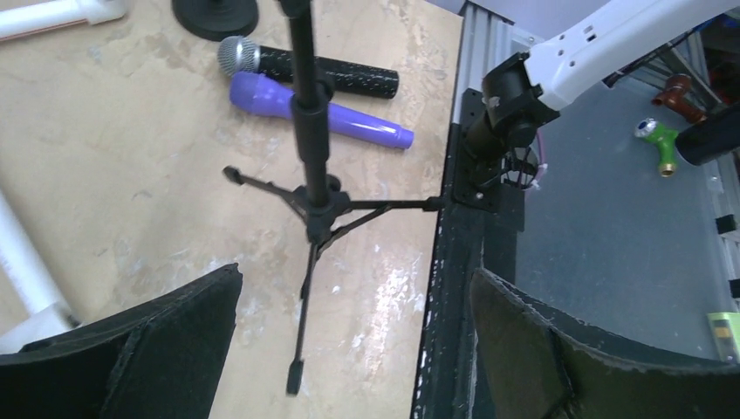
Which is farther from the fingertips of the gripper in this image, the tripod at pixel (317, 201) or the purple microphone at pixel (257, 95)? Answer: purple microphone
To reach the black microphone at pixel (248, 57), which is stationary, would the tripod at pixel (317, 201) move closer to the camera or farther from the camera? Answer: farther
Right or left — which way should the gripper go to line up with the black microphone at pixel (248, 57)? Answer: left
Within the camera frame, is the tripod at pixel (317, 201) situated up or down from the black microphone at pixel (248, 57)? Answer: down
